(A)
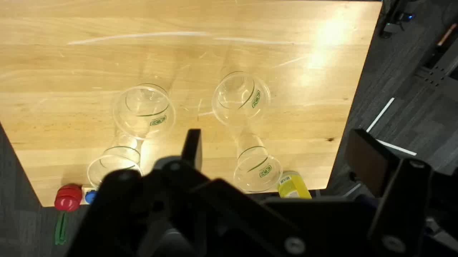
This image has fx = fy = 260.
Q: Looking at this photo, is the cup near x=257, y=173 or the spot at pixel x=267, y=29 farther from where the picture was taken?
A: the cup near x=257, y=173
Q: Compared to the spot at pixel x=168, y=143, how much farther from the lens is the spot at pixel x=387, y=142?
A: 121.0 cm
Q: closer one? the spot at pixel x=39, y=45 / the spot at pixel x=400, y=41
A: the spot at pixel x=39, y=45
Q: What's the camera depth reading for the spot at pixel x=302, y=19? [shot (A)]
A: 46.5 cm
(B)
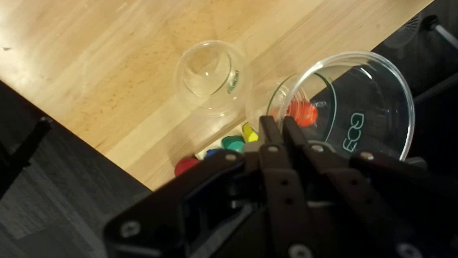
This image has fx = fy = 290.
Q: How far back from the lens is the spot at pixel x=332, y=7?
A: 43.9 cm
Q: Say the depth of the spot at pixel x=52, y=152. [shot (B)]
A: 139.9 cm
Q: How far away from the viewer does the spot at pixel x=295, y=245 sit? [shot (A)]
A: 6.7 cm
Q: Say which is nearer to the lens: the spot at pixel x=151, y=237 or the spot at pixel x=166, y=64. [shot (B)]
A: the spot at pixel x=151, y=237
